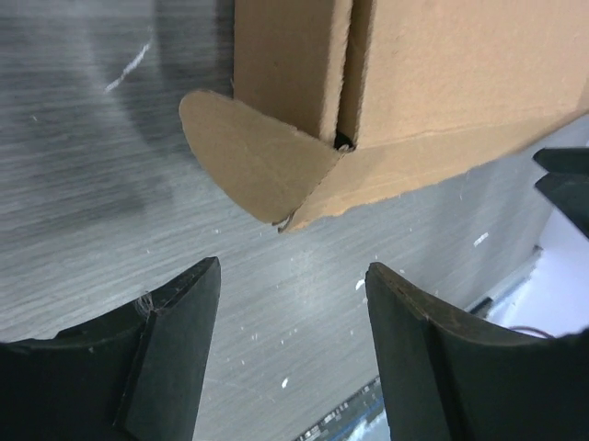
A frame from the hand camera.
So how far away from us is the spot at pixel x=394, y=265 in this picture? About 33.6 centimetres from the camera.
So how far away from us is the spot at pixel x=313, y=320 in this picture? About 29.0 centimetres from the camera.
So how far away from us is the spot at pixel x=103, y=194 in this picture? About 14.3 centimetres from the camera.
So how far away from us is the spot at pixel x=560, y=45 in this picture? About 19.0 centimetres from the camera.
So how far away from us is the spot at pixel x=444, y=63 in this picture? About 13.0 centimetres from the camera.
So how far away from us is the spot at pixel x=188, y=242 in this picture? About 17.9 centimetres from the camera.
